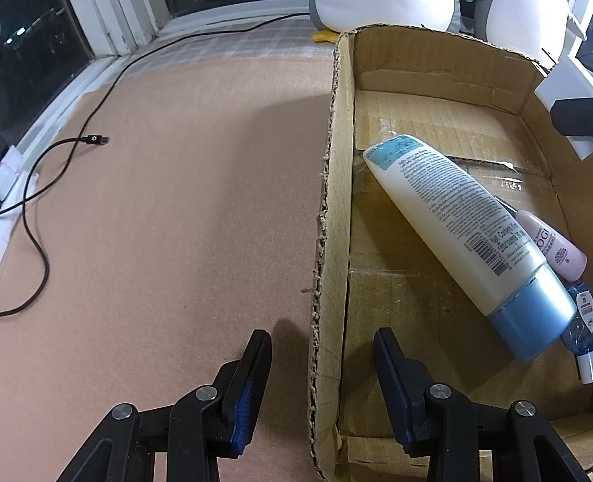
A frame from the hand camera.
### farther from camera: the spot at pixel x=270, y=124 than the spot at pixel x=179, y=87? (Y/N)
N

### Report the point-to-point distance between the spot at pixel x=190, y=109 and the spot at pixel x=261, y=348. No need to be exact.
0.23 meters

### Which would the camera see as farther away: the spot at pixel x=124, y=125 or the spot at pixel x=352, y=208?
the spot at pixel x=124, y=125

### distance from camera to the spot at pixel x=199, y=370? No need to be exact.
0.13 meters

